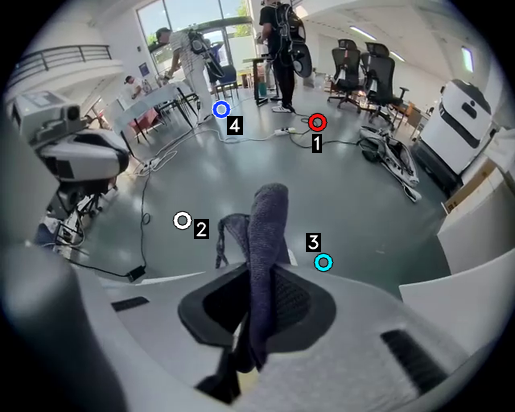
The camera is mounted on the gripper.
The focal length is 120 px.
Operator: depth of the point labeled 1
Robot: Approximately 118 cm.
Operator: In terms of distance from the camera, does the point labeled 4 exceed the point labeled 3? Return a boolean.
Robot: True
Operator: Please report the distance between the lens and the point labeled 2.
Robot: Approximately 66 cm.
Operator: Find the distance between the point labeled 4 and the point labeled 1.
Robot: Approximately 173 cm.
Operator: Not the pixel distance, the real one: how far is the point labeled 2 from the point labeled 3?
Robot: Approximately 79 cm.
